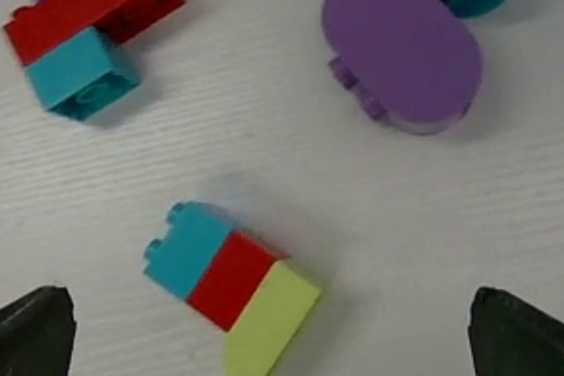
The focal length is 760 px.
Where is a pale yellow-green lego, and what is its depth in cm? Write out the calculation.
Pixel: (284, 297)
Edge pixels: (241, 315), (287, 344)
Span in the image = √((287 − 241)² + (344 − 315)²) = 54 px
Physical span ≈ 1.9 cm
Depth = focal length × physical span ÷ span in the image = 760 × 1.9 ÷ 54 = 26.7 cm
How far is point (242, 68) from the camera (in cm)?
29.9
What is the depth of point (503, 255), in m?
0.28
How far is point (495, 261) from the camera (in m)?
0.28
